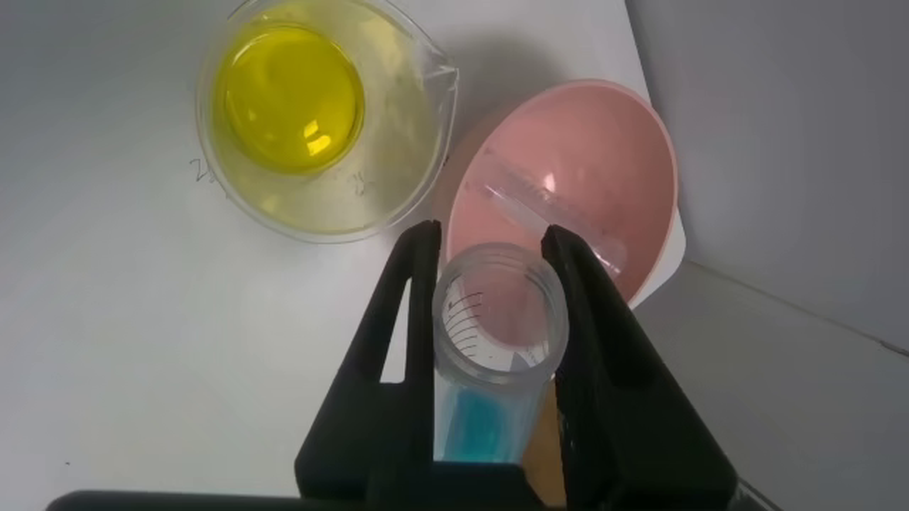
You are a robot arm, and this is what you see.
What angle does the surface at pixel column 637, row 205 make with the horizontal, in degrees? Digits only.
68

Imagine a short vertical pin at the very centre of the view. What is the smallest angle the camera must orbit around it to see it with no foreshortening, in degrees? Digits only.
57

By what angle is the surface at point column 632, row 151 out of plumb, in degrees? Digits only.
25

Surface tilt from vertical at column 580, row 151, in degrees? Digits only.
48

